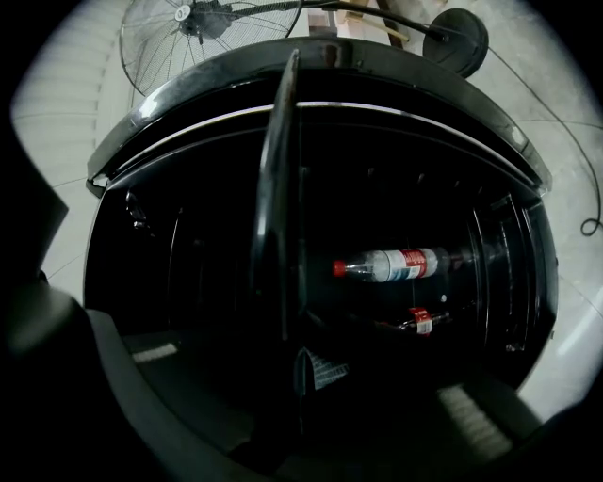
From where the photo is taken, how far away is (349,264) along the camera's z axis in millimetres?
265

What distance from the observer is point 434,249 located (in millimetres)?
257

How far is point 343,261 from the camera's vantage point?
0.884ft

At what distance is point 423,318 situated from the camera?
17.9 cm

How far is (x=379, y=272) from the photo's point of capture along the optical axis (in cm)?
25.0

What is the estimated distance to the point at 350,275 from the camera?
0.863 feet

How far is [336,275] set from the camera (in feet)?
0.85

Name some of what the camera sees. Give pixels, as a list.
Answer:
- dark fridge (188, 141)
- shelf (280, 188)

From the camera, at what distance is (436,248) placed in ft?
0.85
